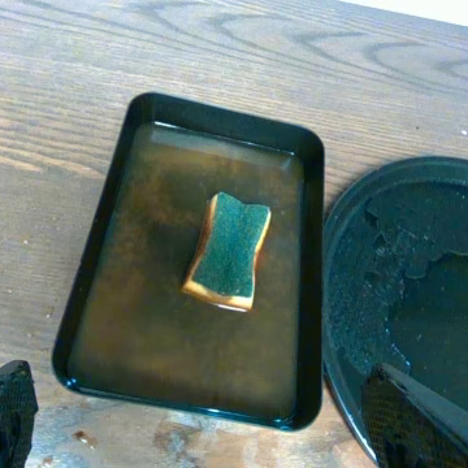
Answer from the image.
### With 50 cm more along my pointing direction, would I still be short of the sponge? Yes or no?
No

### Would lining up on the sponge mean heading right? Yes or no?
Yes

